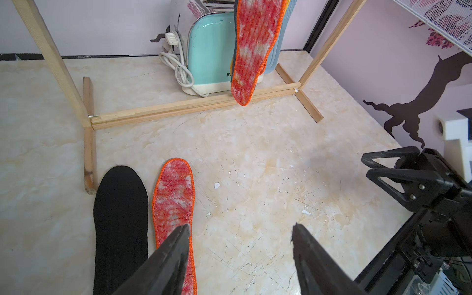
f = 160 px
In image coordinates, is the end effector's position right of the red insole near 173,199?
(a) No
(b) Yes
(b) Yes
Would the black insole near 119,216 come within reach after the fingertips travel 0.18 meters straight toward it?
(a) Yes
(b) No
(b) No
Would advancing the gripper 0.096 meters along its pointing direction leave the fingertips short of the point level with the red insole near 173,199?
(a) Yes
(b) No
(a) Yes
